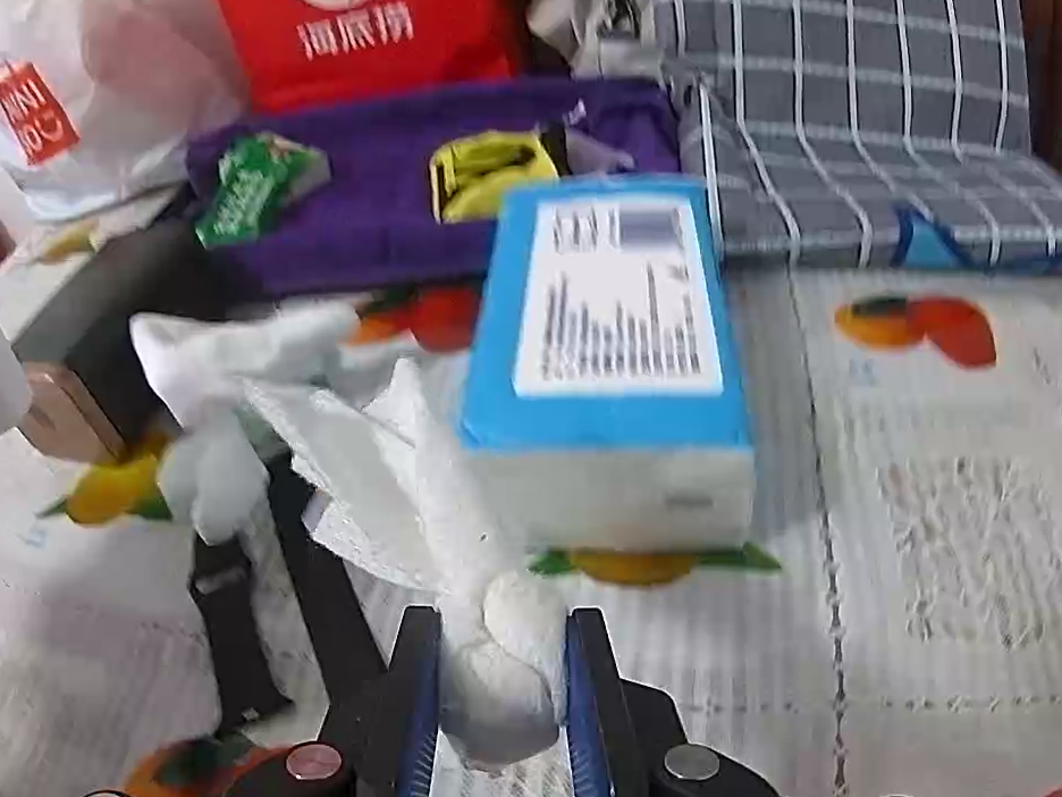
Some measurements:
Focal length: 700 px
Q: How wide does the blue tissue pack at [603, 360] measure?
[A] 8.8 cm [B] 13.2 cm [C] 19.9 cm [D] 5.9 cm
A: [A] 8.8 cm
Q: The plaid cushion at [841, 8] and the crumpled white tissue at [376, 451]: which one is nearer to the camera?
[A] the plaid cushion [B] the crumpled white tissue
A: [B] the crumpled white tissue
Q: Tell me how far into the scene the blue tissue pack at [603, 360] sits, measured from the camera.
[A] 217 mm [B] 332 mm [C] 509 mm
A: [A] 217 mm
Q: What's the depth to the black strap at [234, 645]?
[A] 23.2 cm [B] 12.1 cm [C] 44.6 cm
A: [A] 23.2 cm
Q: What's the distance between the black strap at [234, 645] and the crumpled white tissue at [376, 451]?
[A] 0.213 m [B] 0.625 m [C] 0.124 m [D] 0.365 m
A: [C] 0.124 m
